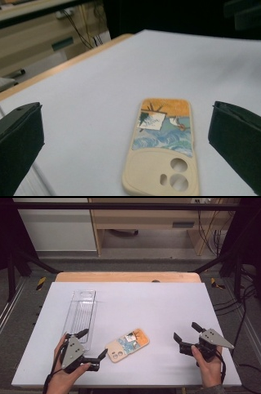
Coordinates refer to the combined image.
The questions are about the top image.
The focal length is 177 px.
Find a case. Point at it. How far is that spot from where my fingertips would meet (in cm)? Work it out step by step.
Where the fingertips would meet: pixel (121, 109), depth ≈ 11.4 cm
Case: pixel (163, 147), depth ≈ 22.5 cm
Forward = object depth - fingertip depth = 22.5 - 11.4 = 11.1 cm
Right of the fingertips ≈ 6.3 cm
Down from the fingertips ≈ 5.6 cm
Total distance = √(forward² + right² + down²) = √(11.1² + 6.3² + 5.6²) = 13.9 cm
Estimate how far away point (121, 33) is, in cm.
157.3
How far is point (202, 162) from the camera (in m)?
0.212
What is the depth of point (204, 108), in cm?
28.5
